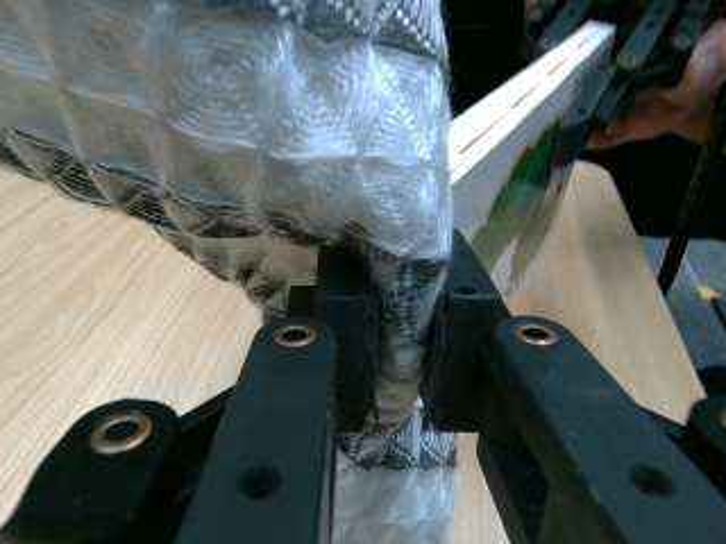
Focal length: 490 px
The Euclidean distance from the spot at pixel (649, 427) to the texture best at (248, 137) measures 6.2 cm.
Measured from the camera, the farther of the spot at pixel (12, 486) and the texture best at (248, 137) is the spot at pixel (12, 486).
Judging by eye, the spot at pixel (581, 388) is 6.4 cm from the camera.
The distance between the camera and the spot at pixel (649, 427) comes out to 5.7 cm.
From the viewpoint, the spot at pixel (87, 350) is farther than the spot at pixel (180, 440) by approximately 19.7 cm.
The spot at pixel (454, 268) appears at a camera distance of 9.1 cm.
